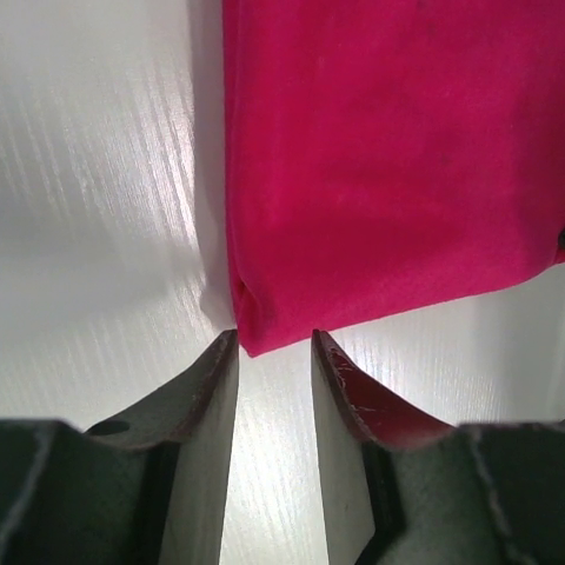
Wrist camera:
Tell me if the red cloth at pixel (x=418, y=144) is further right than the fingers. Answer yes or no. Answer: yes
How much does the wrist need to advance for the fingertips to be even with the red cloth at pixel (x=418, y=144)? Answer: 3.3 in
